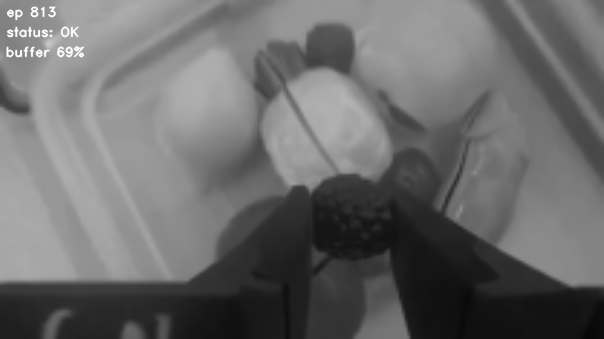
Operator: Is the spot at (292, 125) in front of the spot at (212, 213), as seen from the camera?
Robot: yep
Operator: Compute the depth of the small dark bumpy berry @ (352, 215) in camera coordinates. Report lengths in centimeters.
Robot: 10.0
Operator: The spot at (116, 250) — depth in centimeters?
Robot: 12.2
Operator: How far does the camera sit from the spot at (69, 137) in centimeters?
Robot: 12.8
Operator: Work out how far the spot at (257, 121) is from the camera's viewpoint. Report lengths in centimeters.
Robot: 16.0
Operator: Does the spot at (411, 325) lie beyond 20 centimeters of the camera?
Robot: nope
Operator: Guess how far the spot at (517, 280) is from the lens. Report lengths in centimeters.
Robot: 6.0
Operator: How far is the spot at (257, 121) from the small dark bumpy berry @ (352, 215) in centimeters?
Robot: 7.5
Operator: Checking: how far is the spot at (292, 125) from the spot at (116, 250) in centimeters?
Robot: 7.3
